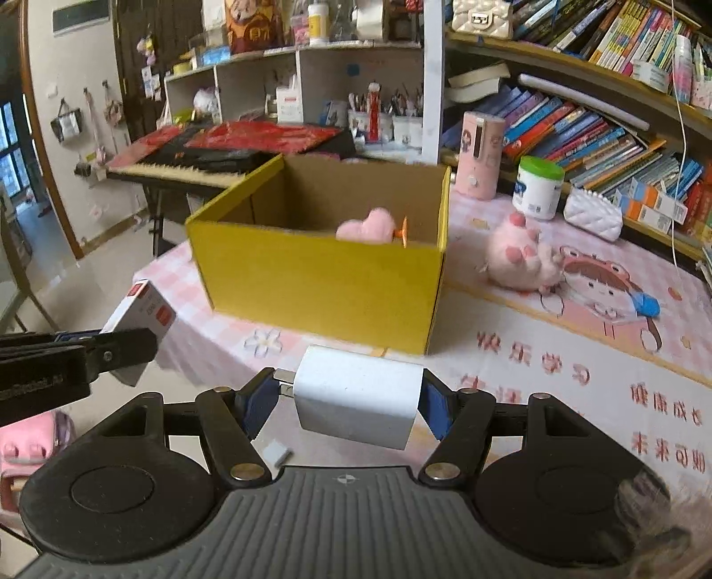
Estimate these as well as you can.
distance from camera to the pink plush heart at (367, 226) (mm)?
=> Close to 403 mm.
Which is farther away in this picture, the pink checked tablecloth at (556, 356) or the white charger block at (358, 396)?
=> I think the pink checked tablecloth.
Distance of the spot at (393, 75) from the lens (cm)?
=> Around 86.4 cm.
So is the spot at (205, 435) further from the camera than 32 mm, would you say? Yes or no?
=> yes
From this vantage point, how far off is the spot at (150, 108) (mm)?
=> The camera is 1651 mm from the spot at (150, 108).
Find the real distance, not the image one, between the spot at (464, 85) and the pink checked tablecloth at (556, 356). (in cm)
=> Just about 59.2 cm.
